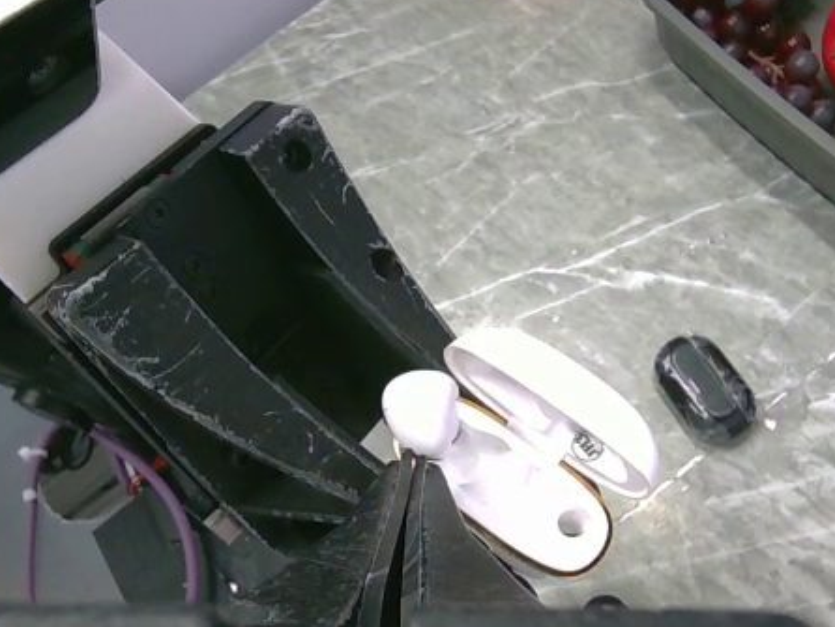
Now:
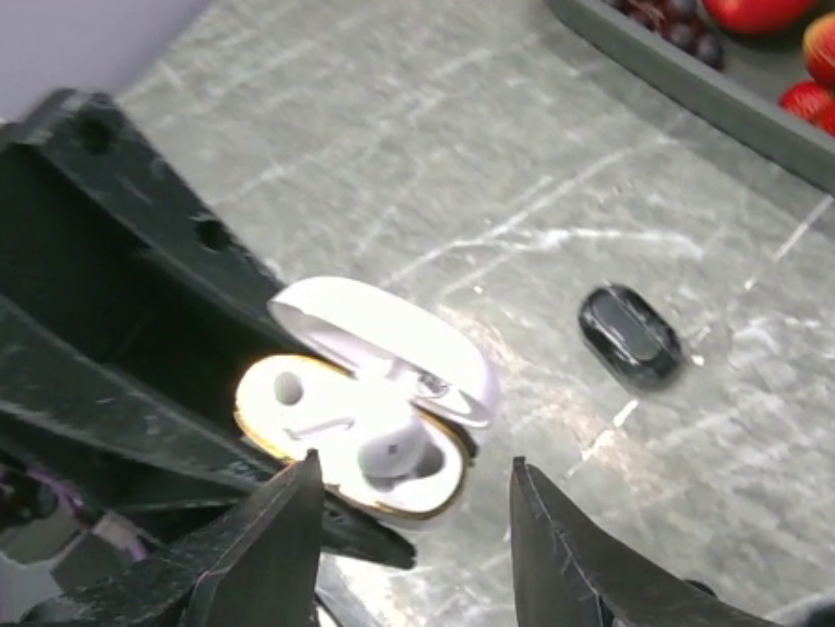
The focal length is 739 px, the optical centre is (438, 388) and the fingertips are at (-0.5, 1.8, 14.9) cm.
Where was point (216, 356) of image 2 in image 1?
[349, 371]
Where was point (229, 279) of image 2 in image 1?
[396, 309]
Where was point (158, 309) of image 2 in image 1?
[306, 321]
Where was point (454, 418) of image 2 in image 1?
[607, 485]
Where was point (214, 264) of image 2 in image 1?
[383, 293]
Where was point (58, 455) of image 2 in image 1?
[203, 453]
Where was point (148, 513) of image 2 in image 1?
[267, 516]
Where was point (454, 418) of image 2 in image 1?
[607, 485]
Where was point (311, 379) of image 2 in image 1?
[469, 423]
